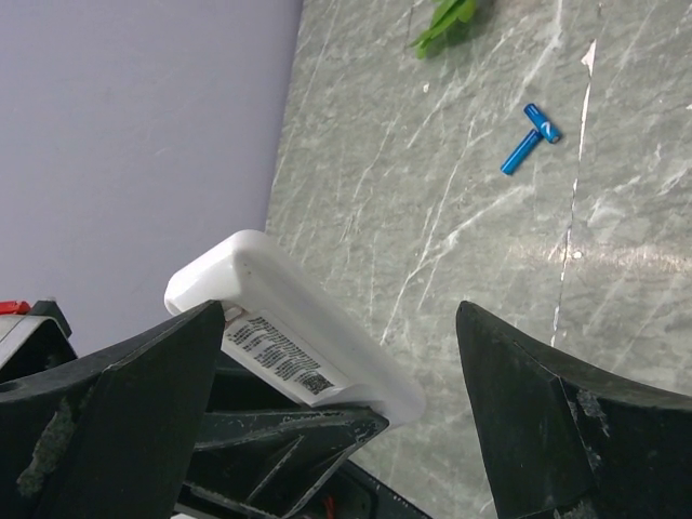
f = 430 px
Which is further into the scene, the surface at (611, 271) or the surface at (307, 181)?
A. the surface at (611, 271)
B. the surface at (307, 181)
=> B.
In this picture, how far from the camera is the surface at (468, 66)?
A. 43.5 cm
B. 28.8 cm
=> A.
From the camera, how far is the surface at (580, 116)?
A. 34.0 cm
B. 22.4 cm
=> A.
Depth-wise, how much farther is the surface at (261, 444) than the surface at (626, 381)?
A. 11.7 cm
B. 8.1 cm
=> A.
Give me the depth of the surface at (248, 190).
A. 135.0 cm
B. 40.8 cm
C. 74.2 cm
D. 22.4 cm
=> C.
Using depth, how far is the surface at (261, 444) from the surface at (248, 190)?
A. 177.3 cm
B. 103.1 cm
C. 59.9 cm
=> C.
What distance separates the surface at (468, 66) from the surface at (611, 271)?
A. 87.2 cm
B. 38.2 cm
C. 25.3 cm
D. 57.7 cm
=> C.
